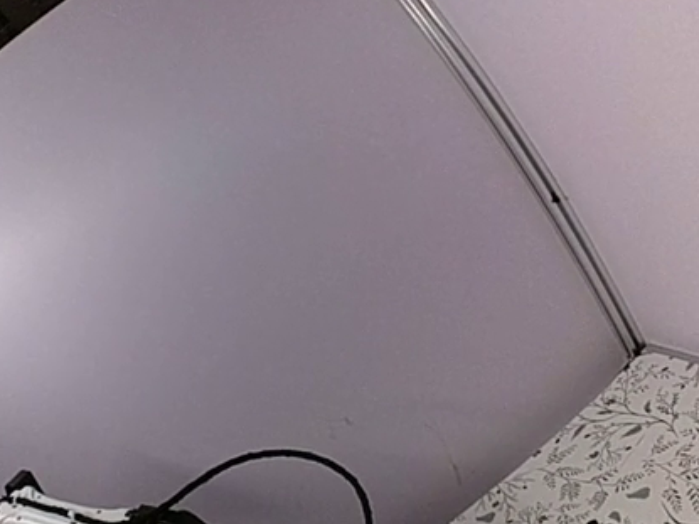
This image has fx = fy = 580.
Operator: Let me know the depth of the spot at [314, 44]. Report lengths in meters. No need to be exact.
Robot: Around 0.77 meters.
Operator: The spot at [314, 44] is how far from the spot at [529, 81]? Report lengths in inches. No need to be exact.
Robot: Roughly 12 inches in a straight line.
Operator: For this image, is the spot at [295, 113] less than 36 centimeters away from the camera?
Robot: No.
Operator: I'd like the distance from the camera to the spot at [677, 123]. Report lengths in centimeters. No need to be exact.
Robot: Roughly 53 centimeters.
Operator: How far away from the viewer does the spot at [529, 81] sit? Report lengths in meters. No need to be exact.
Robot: Around 0.72 meters.
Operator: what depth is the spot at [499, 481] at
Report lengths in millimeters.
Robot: Its depth is about 843 millimeters.
